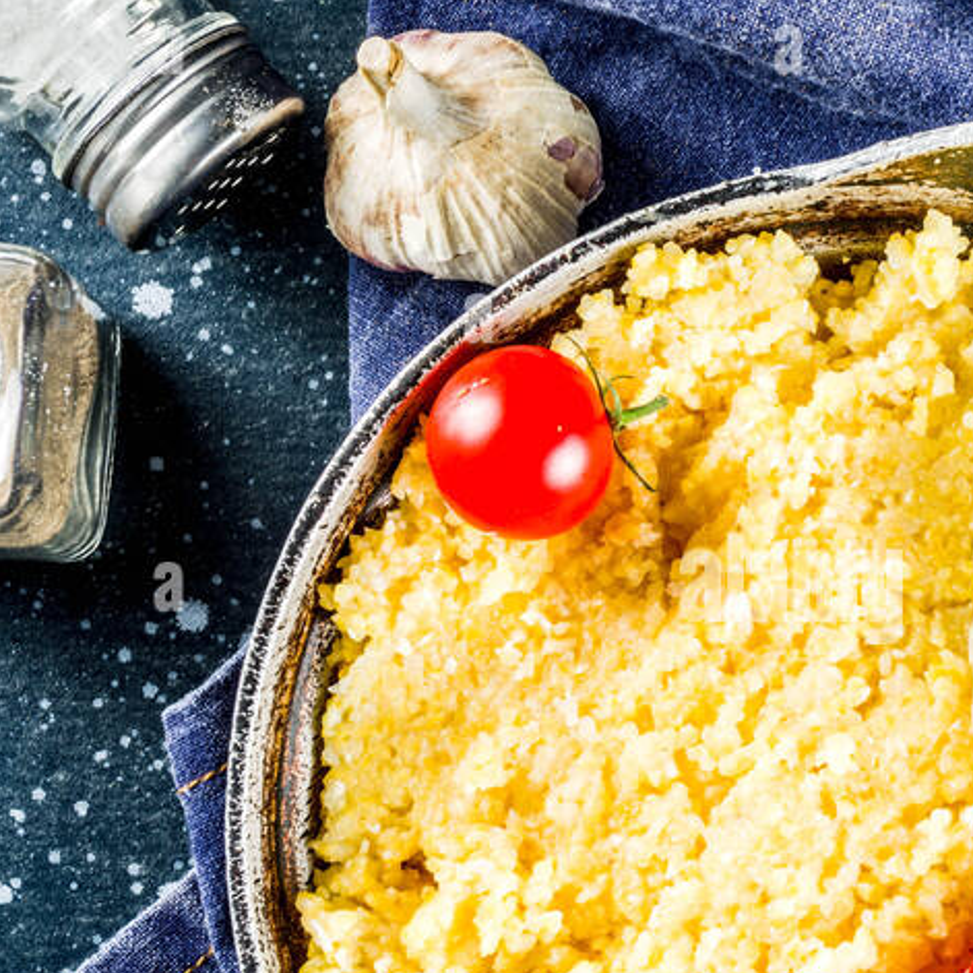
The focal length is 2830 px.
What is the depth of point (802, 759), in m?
0.428
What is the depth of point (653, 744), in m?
0.431
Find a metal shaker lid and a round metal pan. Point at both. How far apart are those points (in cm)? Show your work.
Metal shaker lid: at (180, 135), depth: about 49.2 cm
Round metal pan: at (286, 707), depth: about 44.8 cm
Offset in the image plane: about 10.3 cm
Depth offset = 49.2 - 44.8 = 4.4 cm
Distance = sqrt(offset in the image plane^2 + depth offset^2) = sqrt(10.3^2 + 4.4^2) = 11.2 cm
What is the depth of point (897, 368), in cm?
43.8
